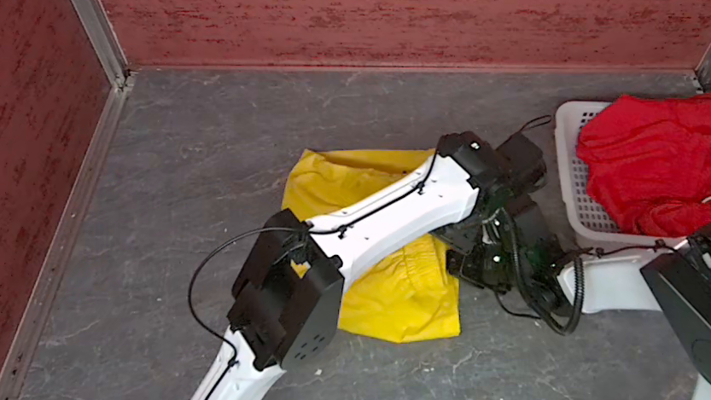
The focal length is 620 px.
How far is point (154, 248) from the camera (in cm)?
98.3
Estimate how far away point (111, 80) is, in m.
1.261
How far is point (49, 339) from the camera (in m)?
0.892
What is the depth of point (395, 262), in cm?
89.4
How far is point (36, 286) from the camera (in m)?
0.991
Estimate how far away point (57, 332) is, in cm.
89.3
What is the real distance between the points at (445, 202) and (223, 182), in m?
0.567
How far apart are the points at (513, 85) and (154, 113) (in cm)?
69.9
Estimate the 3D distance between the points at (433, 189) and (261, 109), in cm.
63.8
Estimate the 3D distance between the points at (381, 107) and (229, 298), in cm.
44.9
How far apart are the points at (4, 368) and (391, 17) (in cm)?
84.6
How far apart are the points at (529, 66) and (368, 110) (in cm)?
35.9
